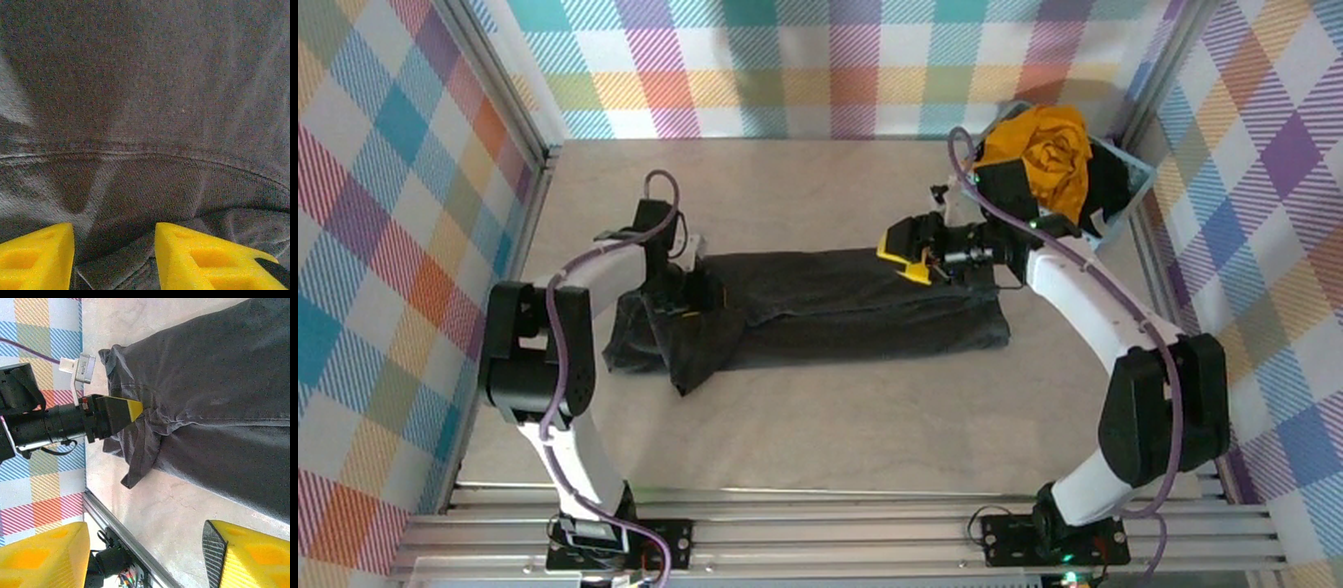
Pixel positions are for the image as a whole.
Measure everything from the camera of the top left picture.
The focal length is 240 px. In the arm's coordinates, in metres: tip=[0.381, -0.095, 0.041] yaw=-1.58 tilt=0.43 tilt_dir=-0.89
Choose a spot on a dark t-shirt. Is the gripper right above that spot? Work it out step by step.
Dark t-shirt: pixel (152, 108)
Going straight down, the gripper lands at: (111, 230)
Error right in the image ≈ 0.013 m
Error up in the image ≈ 0.048 m
Image right, in the arm's axes = (cos(yaw), sin(yaw)) = (cos(-1.58), sin(-1.58)) = (-0.009, -1.000)
Image up, in the arm's axes = (-sin(yaw), cos(yaw)) = (1.000, -0.009)
Move = error right × image right + error up × image up = 0.013 × (-0.009, -1.000) + 0.048 × (1.000, -0.009) = (0.048, -0.013) m
Target = tip + move = (0.381, -0.095) + (0.048, -0.013) = (0.429, -0.108) m
Distance to move = √(0.048² + (-0.013)²) = 0.050 m
Lined up (within 0.02 m)? 0.050 ≥ 0.02, so no
